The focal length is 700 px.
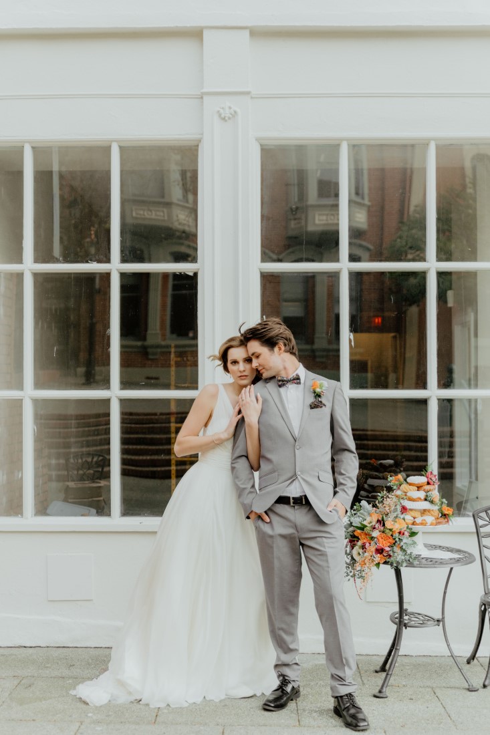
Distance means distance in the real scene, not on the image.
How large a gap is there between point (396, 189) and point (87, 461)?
278 centimetres

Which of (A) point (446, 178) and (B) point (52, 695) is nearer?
(B) point (52, 695)

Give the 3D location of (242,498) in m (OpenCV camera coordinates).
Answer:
(-0.01, 0.70, 3.76)

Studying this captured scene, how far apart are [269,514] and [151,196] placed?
233 cm

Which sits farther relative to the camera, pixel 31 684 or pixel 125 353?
pixel 125 353

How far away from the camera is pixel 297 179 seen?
4723 mm

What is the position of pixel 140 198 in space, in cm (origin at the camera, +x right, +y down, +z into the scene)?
(-71, -115, 477)

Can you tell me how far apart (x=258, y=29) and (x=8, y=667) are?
4.34 meters

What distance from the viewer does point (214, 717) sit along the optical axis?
3607mm

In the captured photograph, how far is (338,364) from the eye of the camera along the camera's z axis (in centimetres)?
470

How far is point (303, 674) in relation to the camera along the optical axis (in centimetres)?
420

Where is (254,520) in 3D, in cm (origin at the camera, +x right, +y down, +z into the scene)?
(5, 82, 378)

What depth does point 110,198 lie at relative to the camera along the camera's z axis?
15.6 feet

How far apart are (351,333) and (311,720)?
2.35 metres

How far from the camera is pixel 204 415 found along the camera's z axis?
3990 millimetres

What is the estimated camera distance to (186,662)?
3.81 m

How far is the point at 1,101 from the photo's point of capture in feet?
15.5

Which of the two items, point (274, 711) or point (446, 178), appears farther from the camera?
point (446, 178)

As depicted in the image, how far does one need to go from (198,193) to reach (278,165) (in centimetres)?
57

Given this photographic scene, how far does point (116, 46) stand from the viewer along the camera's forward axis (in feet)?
15.3

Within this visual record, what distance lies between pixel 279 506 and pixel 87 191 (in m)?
2.55
